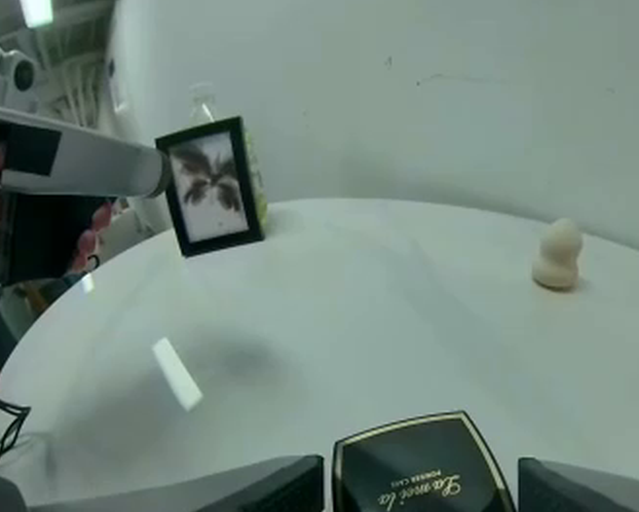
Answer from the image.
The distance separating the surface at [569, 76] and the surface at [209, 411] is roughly 479 mm.
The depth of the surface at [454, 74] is 373 mm.
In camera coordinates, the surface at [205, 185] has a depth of 400 mm.
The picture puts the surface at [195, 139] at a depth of 385 mm.
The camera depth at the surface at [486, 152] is 372 mm.
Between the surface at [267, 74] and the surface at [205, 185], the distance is 492 mm.
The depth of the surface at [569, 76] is 250 mm.
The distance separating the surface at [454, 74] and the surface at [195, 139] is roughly 352 mm.
